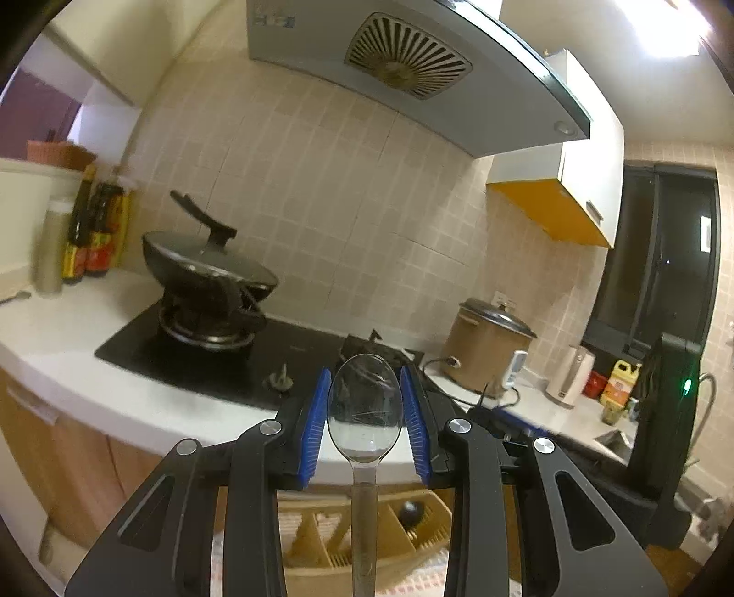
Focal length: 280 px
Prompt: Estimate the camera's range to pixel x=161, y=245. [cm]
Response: 36.6 cm

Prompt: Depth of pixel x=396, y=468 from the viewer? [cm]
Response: 35.6 cm

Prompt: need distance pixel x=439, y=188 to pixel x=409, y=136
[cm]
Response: 20.9 cm

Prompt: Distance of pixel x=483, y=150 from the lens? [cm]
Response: 82.8 cm

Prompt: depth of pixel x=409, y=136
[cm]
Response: 81.8 cm

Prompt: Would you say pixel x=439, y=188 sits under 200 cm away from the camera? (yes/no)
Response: yes

